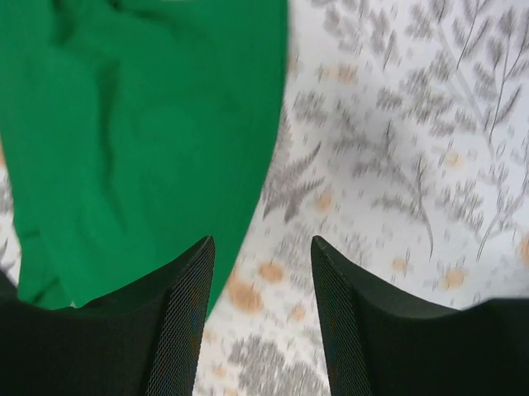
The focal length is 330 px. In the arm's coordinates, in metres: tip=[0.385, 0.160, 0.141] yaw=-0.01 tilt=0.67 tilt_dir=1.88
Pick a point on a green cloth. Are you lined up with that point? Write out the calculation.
Green cloth: at (140, 105)
Where the gripper would land if lowered vertically: (300, 191)
Gap right in the image ≈ -0.131 m
Gap up in the image ≈ 0.069 m
Image right, in the arm's axes = (cos(yaw), sin(yaw)) = (cos(-0.01), sin(-0.01)) = (1.000, -0.010)
Image up, in the arm's axes = (-sin(yaw), cos(yaw)) = (0.010, 1.000)
Move = gap right × image right + gap up × image up = -0.131 × (1.000, -0.010) + 0.069 × (0.010, 1.000) = (-0.130, 0.070) m
New position = tip + move = (0.385, 0.160) + (-0.130, 0.070) = (0.255, 0.230) m
Distance to move = √((-0.130)² + 0.070²) = 0.148 m
Lined up (within 0.02 m)? 0.148 ≥ 0.02, so no
